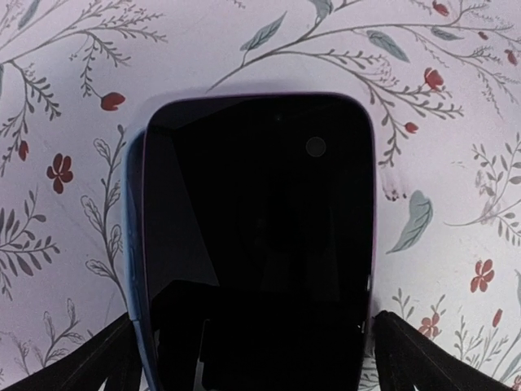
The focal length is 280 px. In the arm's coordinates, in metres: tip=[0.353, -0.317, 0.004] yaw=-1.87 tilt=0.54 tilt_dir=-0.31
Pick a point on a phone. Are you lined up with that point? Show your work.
Phone: at (248, 278)
Spot straight below the gripper: (259, 331)
Offset right in the picture: about -0.004 m
Offset up in the picture: about 0.022 m
Picture right, in the arm's axes = (cos(yaw), sin(yaw)) = (cos(-1.87), sin(-1.87)) = (-0.295, -0.956)
Picture up, in the arm's axes = (-sin(yaw), cos(yaw)) = (0.956, -0.295)
Move = offset right * picture right + offset up * picture up = -0.004 * (-0.295, -0.956) + 0.022 * (0.956, -0.295) = (0.022, -0.003) m
New position = tip + move = (0.353, -0.317) + (0.022, -0.003) = (0.375, -0.320) m
Distance to move = sqrt(0.022^2 + (-0.003)^2) = 0.022 m
Lined up (within 0.02 m)? 0.022 >= 0.02, so no
